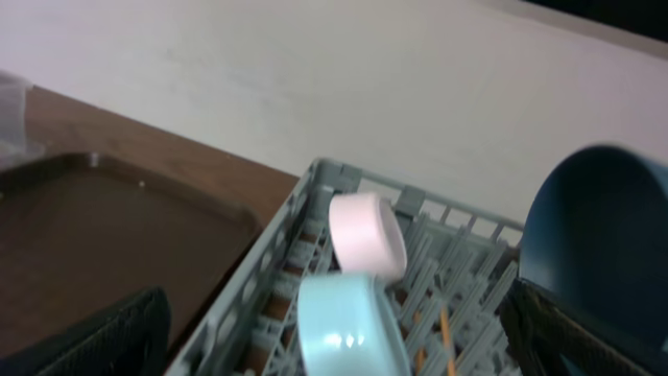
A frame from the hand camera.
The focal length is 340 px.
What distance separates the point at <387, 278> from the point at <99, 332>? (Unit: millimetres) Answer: 299mm
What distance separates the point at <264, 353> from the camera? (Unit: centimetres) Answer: 30.1cm
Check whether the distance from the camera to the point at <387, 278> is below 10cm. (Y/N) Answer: N
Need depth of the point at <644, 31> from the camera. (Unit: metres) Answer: 0.461m
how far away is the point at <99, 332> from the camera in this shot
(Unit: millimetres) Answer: 68mm
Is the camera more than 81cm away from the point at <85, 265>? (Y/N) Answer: N
